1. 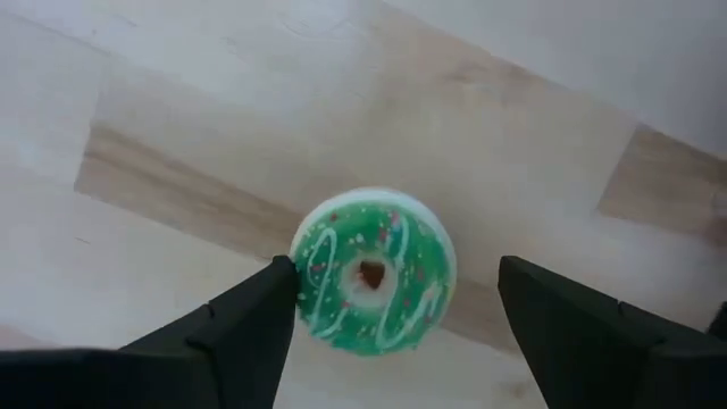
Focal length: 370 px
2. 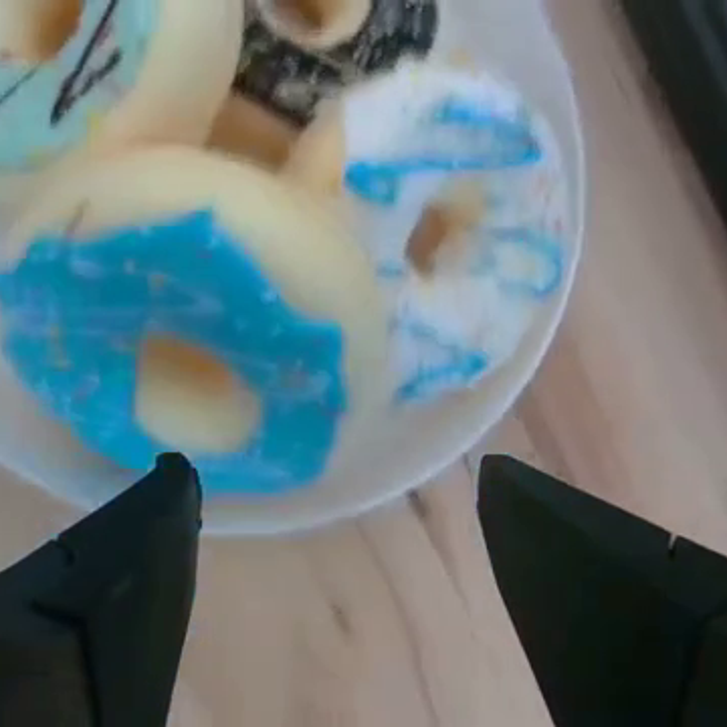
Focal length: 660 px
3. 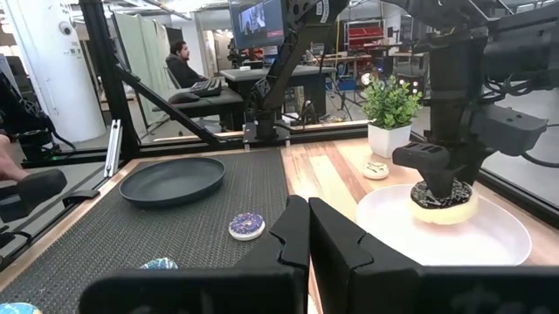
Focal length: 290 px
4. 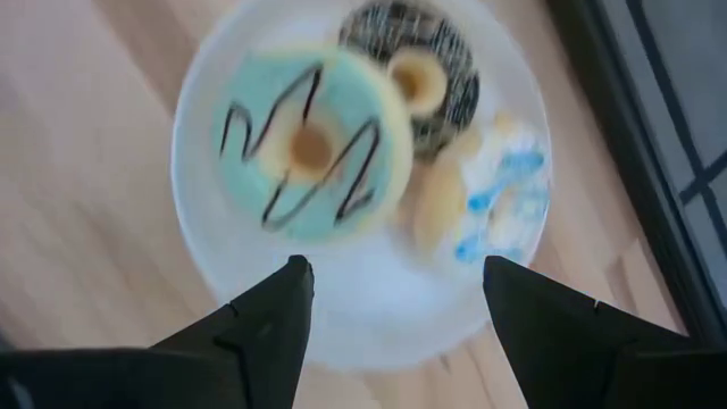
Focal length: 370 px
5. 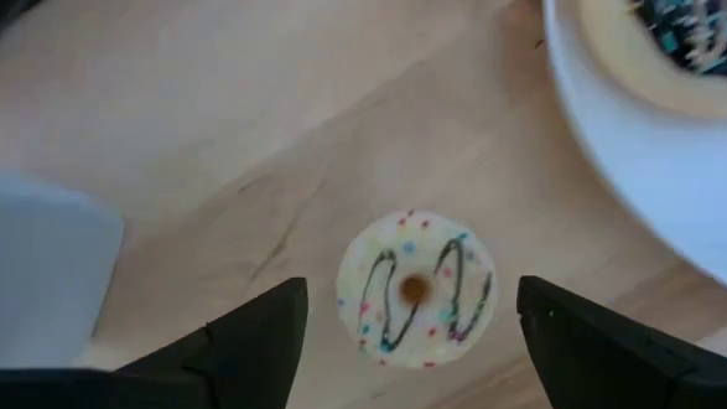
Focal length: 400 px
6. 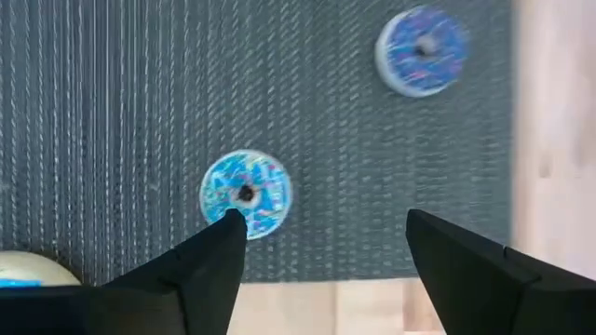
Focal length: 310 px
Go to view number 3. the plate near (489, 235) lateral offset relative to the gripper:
Right 0.241 metres
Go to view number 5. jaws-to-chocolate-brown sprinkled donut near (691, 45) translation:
Right 0.071 metres, up 0.065 metres, forward 0.016 metres
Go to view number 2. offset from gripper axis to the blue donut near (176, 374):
Left 0.030 metres, up 0.010 metres
